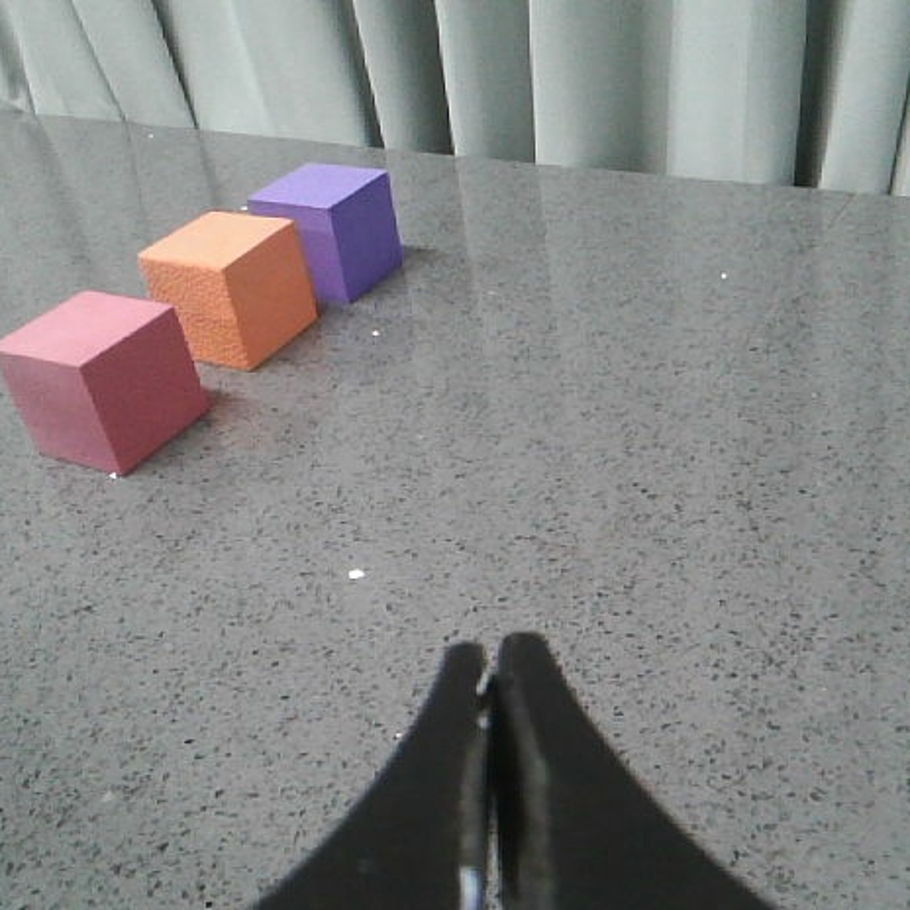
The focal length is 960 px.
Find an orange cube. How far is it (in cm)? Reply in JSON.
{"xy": [230, 269], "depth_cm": 48.6}
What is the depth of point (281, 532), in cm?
40.1
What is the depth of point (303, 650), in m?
0.346
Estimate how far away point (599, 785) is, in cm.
8.1
